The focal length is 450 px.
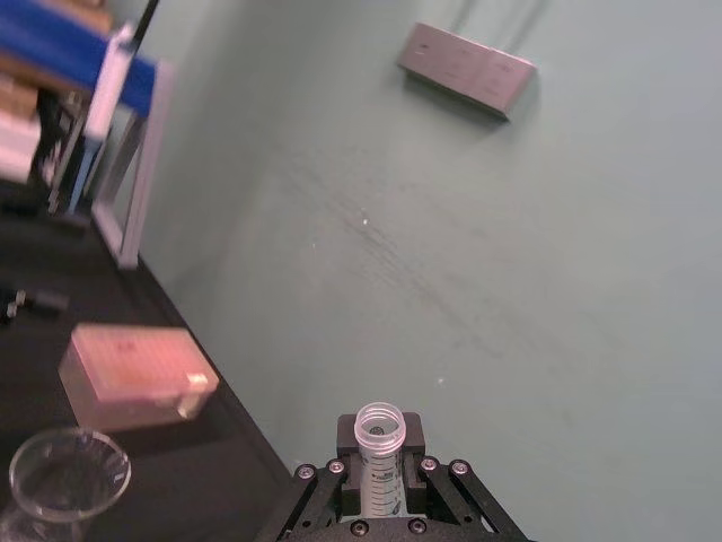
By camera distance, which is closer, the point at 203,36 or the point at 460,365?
the point at 460,365

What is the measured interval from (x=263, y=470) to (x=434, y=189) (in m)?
0.547

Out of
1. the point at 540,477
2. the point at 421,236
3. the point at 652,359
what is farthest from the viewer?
the point at 421,236

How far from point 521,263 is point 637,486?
13.25 inches

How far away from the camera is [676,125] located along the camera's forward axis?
0.604 m

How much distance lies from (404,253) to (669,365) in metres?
0.433

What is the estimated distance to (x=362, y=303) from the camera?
85.8cm

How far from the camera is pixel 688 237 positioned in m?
0.578

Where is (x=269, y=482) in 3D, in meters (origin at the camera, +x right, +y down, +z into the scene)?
(-0.090, 0.211, 0.443)

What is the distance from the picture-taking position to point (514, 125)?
730 millimetres

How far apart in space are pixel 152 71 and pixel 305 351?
0.576m

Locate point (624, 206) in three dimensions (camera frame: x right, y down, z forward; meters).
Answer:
(0.376, -0.093, 0.626)

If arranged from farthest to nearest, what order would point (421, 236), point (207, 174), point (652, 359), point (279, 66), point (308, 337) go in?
point (207, 174) > point (279, 66) > point (308, 337) > point (421, 236) > point (652, 359)

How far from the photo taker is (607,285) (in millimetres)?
625

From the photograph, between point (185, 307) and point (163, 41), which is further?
point (163, 41)

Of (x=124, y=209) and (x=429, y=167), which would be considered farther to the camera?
(x=124, y=209)

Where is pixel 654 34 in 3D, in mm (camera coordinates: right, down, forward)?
(424, -341, 632)

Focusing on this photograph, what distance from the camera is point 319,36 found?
0.987 m

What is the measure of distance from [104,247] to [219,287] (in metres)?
0.468

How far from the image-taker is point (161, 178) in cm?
128.8

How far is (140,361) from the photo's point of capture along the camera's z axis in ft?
1.343

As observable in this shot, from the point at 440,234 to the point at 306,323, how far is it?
1.116 ft

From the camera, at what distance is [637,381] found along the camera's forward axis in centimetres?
59.0
